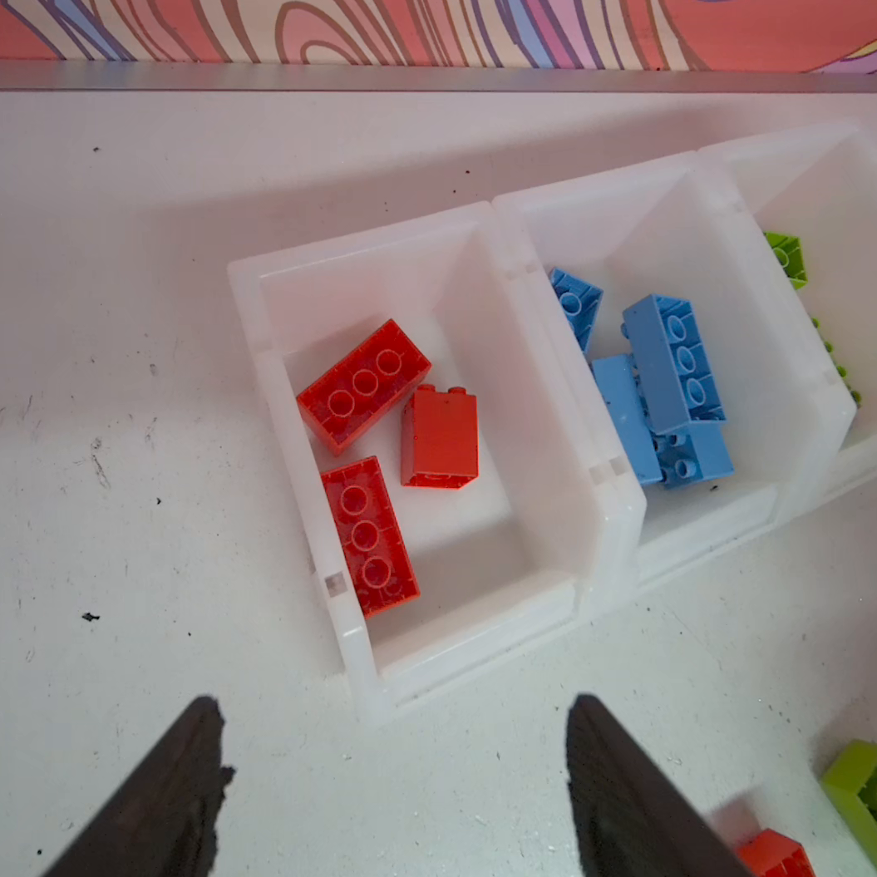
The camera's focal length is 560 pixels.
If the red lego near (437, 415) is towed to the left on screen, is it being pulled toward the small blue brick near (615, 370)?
No
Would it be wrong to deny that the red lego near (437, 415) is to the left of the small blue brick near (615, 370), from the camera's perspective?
Yes
